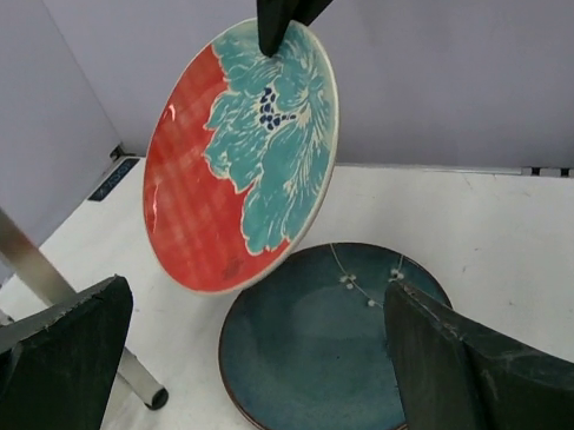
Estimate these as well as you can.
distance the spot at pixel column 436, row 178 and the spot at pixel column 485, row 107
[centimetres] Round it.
10 cm
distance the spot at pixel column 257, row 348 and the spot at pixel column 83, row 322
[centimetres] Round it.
33 cm
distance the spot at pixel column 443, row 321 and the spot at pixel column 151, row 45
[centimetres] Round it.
67 cm
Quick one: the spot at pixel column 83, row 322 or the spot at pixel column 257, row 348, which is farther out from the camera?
The spot at pixel column 257, row 348
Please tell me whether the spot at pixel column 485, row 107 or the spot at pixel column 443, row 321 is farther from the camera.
The spot at pixel column 485, row 107
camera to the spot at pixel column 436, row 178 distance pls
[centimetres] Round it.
57 cm
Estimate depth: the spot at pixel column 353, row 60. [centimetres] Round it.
58 cm
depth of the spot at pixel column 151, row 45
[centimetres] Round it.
67 cm
